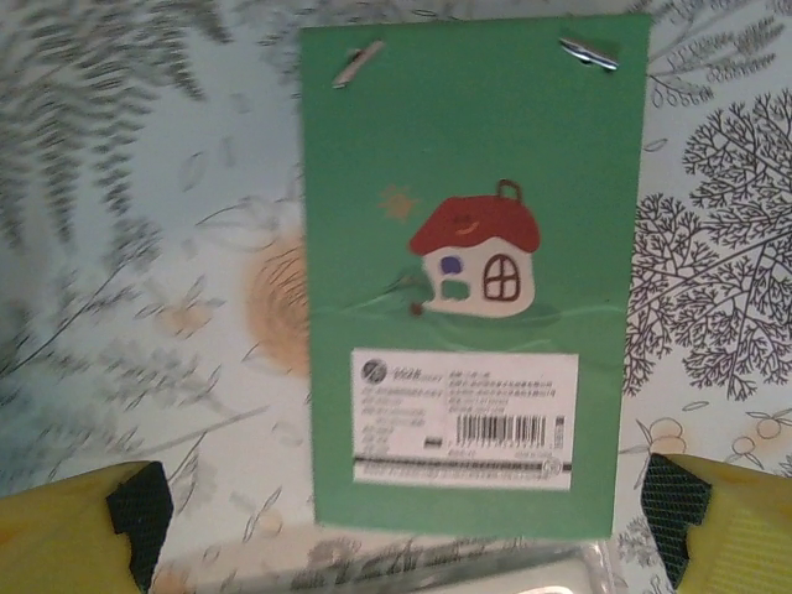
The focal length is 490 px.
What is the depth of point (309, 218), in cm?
13.6
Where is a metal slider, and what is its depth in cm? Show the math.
Position in the image: (584, 52)
Edges: (560, 41), (615, 68)
Apparent span = √((615 - 560)² + (68 - 41)²) = 61 px
True span ≈ 1.6 cm
Distance = focal length × true span / apparent span = 490 × 1.6 / 61 = 12.9 cm
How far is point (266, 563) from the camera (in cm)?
16.9
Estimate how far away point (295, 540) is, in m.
0.17
